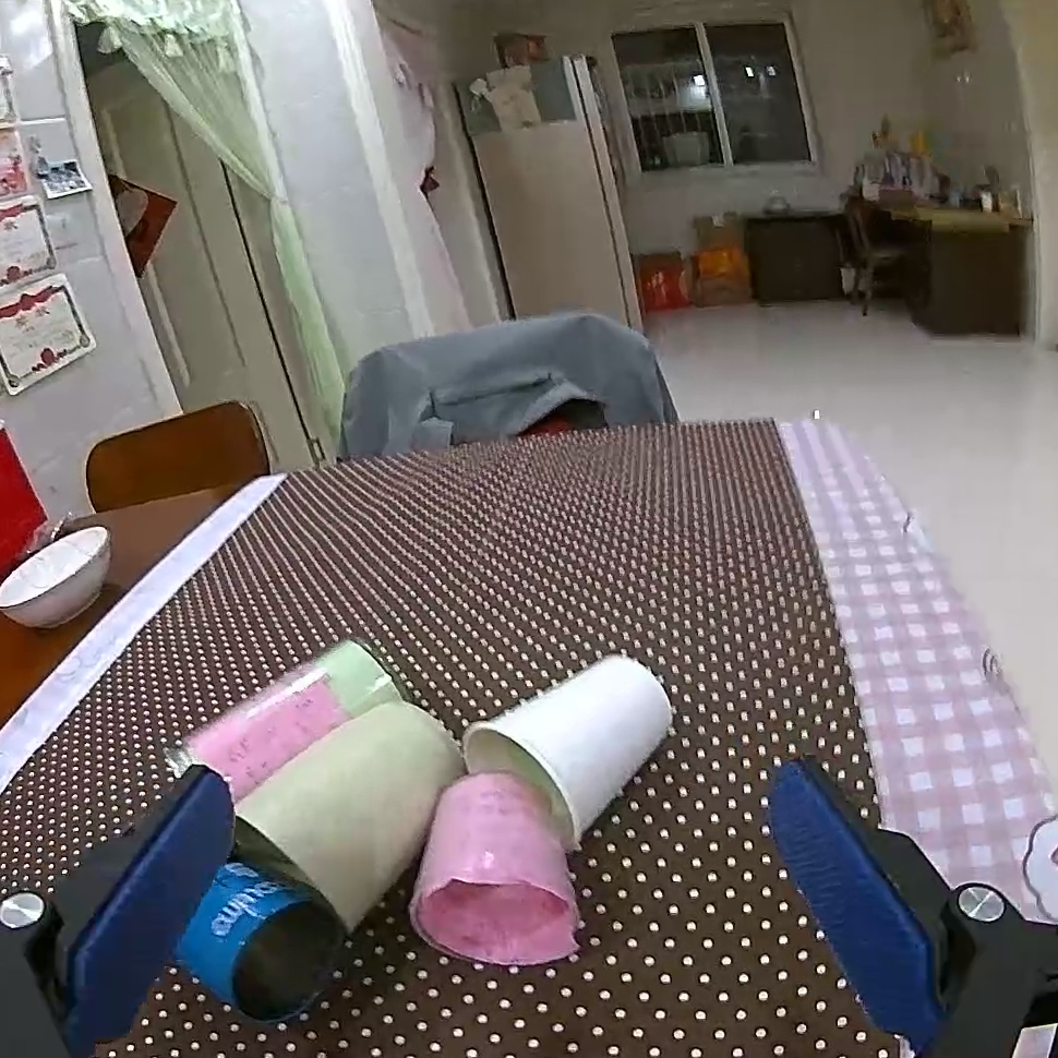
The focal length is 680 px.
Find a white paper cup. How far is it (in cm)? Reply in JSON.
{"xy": [591, 729], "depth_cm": 30.1}
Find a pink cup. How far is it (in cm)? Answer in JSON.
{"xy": [494, 901], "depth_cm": 28.7}
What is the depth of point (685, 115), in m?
3.861
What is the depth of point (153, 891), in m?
0.080
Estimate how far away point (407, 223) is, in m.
2.186
